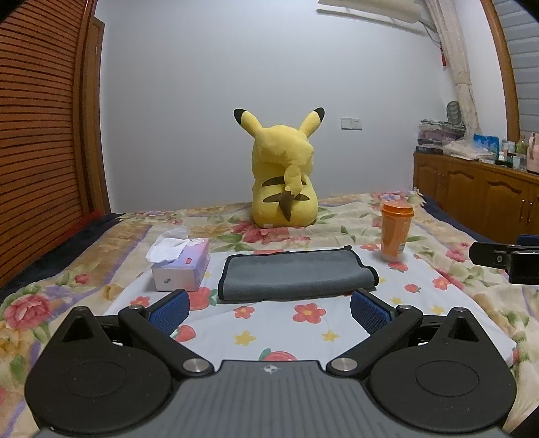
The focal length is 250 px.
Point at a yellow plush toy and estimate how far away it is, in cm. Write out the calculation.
Pixel: (285, 199)
Opposite edges: (279, 125), (280, 226)
Size in the image = √((280 − 279)² + (226 − 125)²) = 101 px
Actual size ≈ 34.4 cm
Depth = focal length × actual size ÷ size in the image = 250 × 34.4 ÷ 101 = 85.1 cm
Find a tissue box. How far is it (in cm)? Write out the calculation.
Pixel: (184, 273)
Opposite edges: (178, 257), (194, 291)
Size in the image = √((194 − 178)² + (291 − 257)²) = 38 px
Actual size ≈ 7.3 cm
Depth = focal length × actual size ÷ size in the image = 250 × 7.3 ÷ 38 = 48.0 cm
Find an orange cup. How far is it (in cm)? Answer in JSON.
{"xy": [397, 213], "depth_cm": 50.5}
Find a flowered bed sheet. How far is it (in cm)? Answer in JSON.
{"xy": [435, 245], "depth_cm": 64.7}
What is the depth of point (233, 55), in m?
1.471
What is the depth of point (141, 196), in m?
1.773
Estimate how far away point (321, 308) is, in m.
0.408
